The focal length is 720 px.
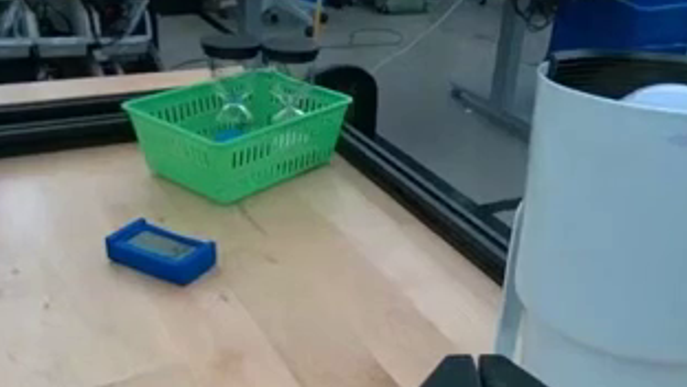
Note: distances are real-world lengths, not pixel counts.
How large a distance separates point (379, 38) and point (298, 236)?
3573 mm

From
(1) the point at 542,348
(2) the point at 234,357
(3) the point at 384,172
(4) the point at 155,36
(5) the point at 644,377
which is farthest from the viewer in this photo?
(4) the point at 155,36

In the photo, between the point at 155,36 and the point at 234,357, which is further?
the point at 155,36

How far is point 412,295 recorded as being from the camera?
0.455m

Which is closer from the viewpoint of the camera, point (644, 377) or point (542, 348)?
point (644, 377)

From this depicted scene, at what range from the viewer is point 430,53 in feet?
12.686

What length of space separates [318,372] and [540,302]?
0.154m

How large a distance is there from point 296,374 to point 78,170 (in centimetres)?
30.6

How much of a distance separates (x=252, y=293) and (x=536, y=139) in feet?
0.780

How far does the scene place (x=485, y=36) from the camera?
4.241 metres

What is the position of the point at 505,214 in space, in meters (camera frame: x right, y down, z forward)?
(0.524, 0.069, 2.295)

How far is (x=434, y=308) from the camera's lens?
0.443m

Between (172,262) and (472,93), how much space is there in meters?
2.925

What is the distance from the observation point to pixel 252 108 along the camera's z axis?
0.622 m

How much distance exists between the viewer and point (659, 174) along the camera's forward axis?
0.728 ft

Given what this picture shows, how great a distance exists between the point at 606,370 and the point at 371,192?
1.130ft

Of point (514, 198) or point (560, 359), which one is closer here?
point (560, 359)

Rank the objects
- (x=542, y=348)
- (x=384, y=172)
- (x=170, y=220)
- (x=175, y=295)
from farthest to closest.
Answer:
(x=384, y=172) → (x=170, y=220) → (x=175, y=295) → (x=542, y=348)

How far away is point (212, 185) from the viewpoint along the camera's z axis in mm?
549

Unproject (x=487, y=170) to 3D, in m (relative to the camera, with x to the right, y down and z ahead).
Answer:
(0.527, -0.081, 2.607)

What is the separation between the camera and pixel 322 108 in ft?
1.933

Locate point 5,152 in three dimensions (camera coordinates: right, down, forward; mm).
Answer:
(-270, -31, 609)

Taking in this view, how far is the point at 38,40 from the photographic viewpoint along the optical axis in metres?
2.092
